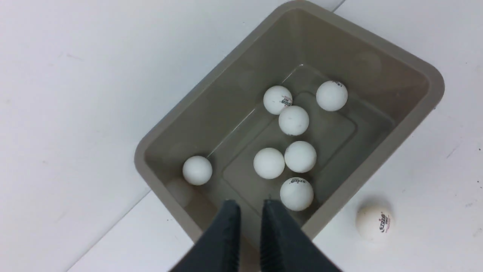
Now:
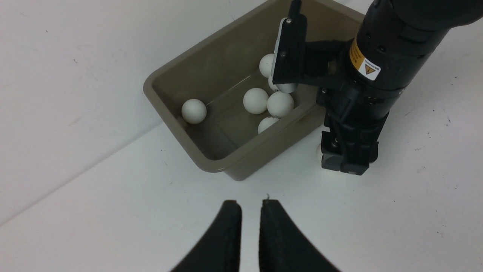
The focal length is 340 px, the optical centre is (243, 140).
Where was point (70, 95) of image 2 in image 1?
[47, 197]
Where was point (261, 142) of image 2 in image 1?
hidden
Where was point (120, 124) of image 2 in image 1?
[113, 199]
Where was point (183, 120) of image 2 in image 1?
[185, 183]
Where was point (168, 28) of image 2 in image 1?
[152, 89]
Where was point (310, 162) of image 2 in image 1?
[349, 230]
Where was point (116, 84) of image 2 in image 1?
[99, 166]
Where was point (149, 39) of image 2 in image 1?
[131, 108]
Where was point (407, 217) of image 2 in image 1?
out of view
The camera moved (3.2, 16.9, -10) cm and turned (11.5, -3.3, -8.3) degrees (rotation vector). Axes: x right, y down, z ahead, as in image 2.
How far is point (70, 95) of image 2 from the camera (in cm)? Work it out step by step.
Same point in image 1: (47, 197)
Lens distortion: small
Without the rotation = (47, 197) rotated by (-11.5, 3.3, 8.3) degrees = (53, 239)
Disparity in y = 239 - 95 = 144 px
Pixels from centre = 239 - 140 = 99 px
Depth = (focal length · move down - pixels from centre · move ahead) / disparity = (340 · 16.9 - 99 · (-10)) / 144 = (5746 - (-990)) / 144 = 6736 / 144 = 46.8 cm
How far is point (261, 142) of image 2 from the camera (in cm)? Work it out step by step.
Same point in image 1: hidden, so can't triangulate
Depth ≈ 38.6 cm
